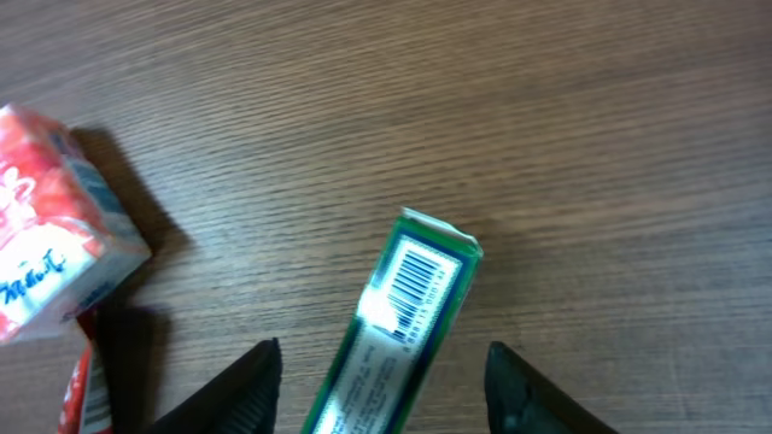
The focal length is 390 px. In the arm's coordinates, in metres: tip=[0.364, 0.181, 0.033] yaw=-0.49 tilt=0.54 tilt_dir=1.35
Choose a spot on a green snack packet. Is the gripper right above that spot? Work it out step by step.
Green snack packet: pixel (416, 288)
Going straight down, the gripper lands at: (386, 351)
Gap right in the image ≈ 0.007 m
Gap up in the image ≈ 0.016 m
Image right, in the arm's axes = (cos(yaw), sin(yaw)) = (cos(-0.49), sin(-0.49)) = (0.882, -0.471)
Image up, in the arm's axes = (-sin(yaw), cos(yaw)) = (0.471, 0.882)
Move = gap right × image right + gap up × image up = 0.007 × (0.882, -0.471) + 0.016 × (0.471, 0.882) = (0.014, 0.011) m
Target = tip + move = (0.364, 0.181) + (0.014, 0.011) = (0.378, 0.192) m
Length of the move = √(0.014² + 0.011²) = 0.018 m
Lined up (within 0.02 m)? 0.018 < 0.02, so yes
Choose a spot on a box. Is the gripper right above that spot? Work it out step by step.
Box: pixel (74, 247)
Going straight down, the gripper lands at: (386, 351)
Gap right in the image ≈ -0.112 m
Gap up in the image ≈ 0.027 m
Image right, in the arm's axes = (cos(yaw), sin(yaw)) = (cos(-0.49), sin(-0.49)) = (0.882, -0.471)
Image up, in the arm's axes = (-sin(yaw), cos(yaw)) = (0.471, 0.882)
Move = gap right × image right + gap up × image up = -0.112 × (0.882, -0.471) + 0.027 × (0.471, 0.882) = (-0.086, 0.077) m
Target = tip + move = (0.364, 0.181) + (-0.086, 0.077) = (0.278, 0.258) m
Length of the move = √((-0.086)² + 0.077²) = 0.115 m
Lined up (within 0.02 m)? 0.115 ≥ 0.02, so no
